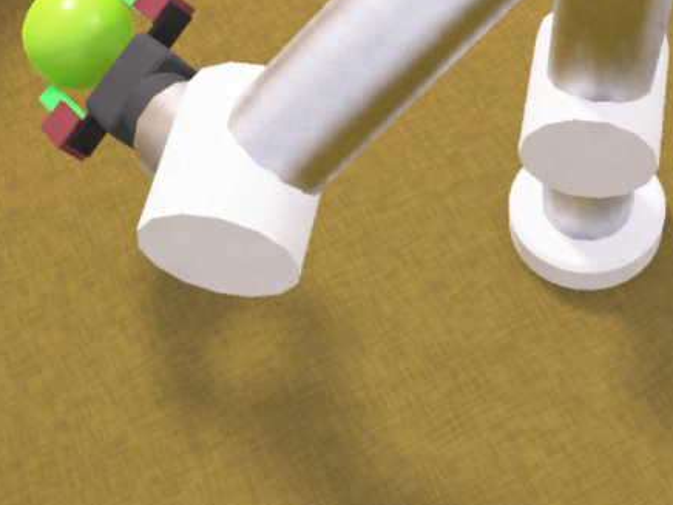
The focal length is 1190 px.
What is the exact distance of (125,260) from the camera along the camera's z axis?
955 mm

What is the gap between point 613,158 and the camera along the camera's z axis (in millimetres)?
741

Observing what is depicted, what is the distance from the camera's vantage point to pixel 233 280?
26.36 inches

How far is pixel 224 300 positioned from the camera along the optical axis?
0.925m

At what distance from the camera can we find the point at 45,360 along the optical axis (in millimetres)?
921

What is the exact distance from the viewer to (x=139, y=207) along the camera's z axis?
0.977 metres

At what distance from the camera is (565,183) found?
77.8 centimetres

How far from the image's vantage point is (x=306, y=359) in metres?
0.891
